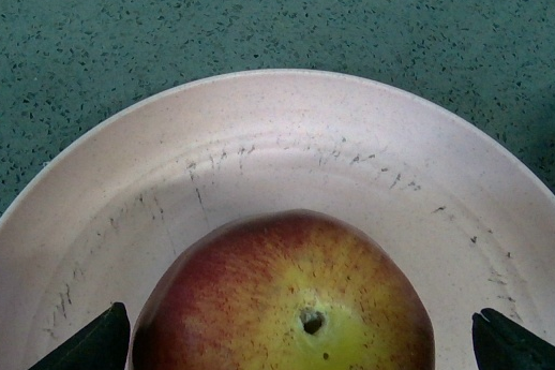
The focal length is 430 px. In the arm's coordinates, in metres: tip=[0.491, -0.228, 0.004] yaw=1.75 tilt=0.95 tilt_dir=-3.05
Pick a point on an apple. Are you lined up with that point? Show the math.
Apple: at (281, 343)
Going straight down, the gripper lands at: (296, 321)
Offset right in the image ≈ -0.006 m
Offset up in the image ≈ -0.008 m
Image right, in the arm's axes = (cos(yaw), sin(yaw)) = (cos(1.75), sin(1.75)) = (-0.178, 0.984)
Image up, in the arm's axes = (-sin(yaw), cos(yaw)) = (-0.984, -0.178)
Move = offset right · image right + offset up · image up = -0.006 · (-0.178, 0.984) + (-0.008) · (-0.984, -0.178) = (0.009, -0.004) m
New position = tip + move = (0.491, -0.228) + (0.009, -0.004) = (0.500, -0.232) m
Length of the move = √(0.009² + (-0.004)²) = 0.010 m
Lined up (within 0.02 m)? 0.010 < 0.02, so yes
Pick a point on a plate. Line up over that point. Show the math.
Plate: at (238, 129)
Going straight down, the gripper lands at: (296, 321)
Offset right in the image ≈ -0.012 m
Offset up in the image ≈ 0.085 m
Image right, in the arm's axes = (cos(yaw), sin(yaw)) = (cos(1.75), sin(1.75)) = (-0.178, 0.984)
Image up, in the arm's axes = (-sin(yaw), cos(yaw)) = (-0.984, -0.178)
Move = offset right · image right + offset up · image up = -0.012 · (-0.178, 0.984) + 0.085 · (-0.984, -0.178) = (-0.082, -0.027) m
New position = tip + move = (0.491, -0.228) + (-0.082, -0.027) = (0.409, -0.255) m
Length of the move = √((-0.082)² + (-0.027)²) = 0.086 m
Lined up before the move (within 0.02 m)? 0.086 ≥ 0.02, so no
